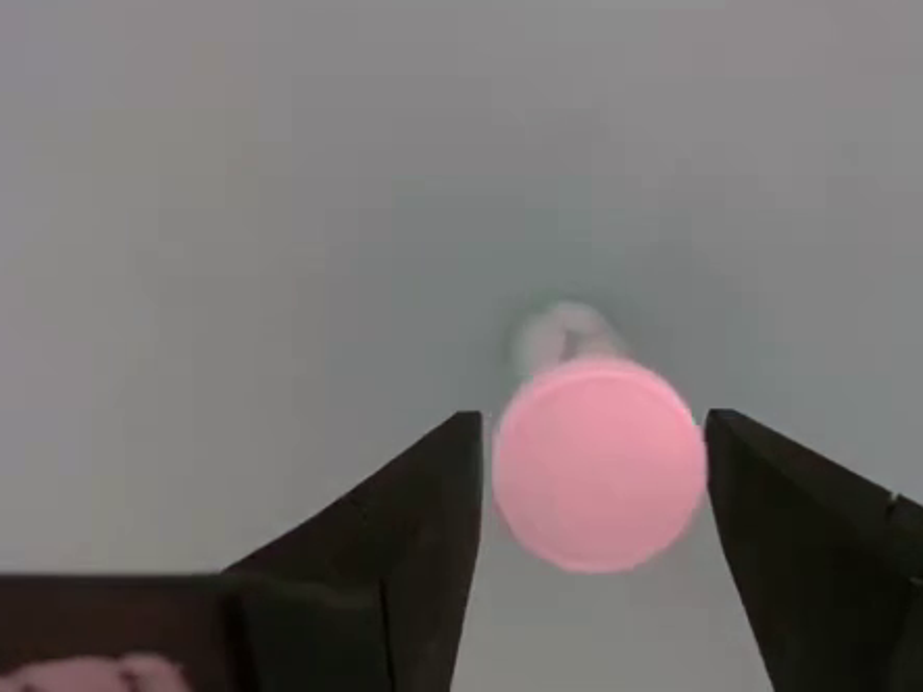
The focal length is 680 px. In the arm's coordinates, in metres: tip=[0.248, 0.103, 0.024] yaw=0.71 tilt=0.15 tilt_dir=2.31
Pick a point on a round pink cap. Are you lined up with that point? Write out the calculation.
Round pink cap: pixel (596, 461)
Spot straight below the gripper: (593, 434)
Offset right in the image ≈ -0.003 m
Offset up in the image ≈ 0.009 m, after correcting for the viewing angle (in raw pixels, the point is below the landing spot)
Image right, in the arm's axes = (cos(yaw), sin(yaw)) = (cos(0.71), sin(0.71)) = (0.758, 0.652)
Image up, in the arm's axes = (-sin(yaw), cos(yaw)) = (-0.652, 0.758)
Move = offset right · image right + offset up · image up = -0.003 · (0.758, 0.652) + 0.009 · (-0.652, 0.758) = (-0.008, 0.005) m
New position = tip + move = (0.248, 0.103) + (-0.008, 0.005) = (0.240, 0.108) m
Distance to move = √((-0.008)² + 0.005²) = 0.009 m
Lined up (within 0.02 m)? 0.009 < 0.02, so yes
